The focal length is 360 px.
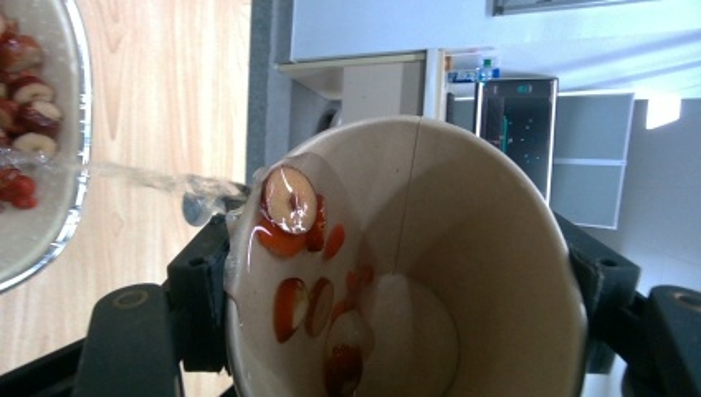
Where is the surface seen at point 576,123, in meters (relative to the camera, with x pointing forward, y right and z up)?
(1.865, 1.191, 0.399)

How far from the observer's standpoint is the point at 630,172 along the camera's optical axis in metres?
2.000

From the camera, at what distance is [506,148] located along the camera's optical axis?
1705 mm

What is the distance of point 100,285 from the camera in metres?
0.301

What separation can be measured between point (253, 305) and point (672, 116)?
2.592 meters

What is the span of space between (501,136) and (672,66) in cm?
67.7

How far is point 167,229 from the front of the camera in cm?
36.4

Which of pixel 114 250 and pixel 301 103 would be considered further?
pixel 301 103

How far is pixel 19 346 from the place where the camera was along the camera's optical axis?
9.83 inches

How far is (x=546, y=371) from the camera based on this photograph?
71mm

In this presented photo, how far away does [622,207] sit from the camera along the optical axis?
2030mm

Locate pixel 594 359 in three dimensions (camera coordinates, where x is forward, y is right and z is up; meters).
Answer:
(0.071, 0.049, -0.032)

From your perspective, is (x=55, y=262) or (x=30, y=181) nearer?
(x=30, y=181)

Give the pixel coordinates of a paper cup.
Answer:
(414, 255)

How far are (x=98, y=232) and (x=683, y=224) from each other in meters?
2.624

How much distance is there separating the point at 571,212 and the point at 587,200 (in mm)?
98

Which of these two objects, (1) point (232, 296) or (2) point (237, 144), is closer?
(1) point (232, 296)

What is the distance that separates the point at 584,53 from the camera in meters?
1.351
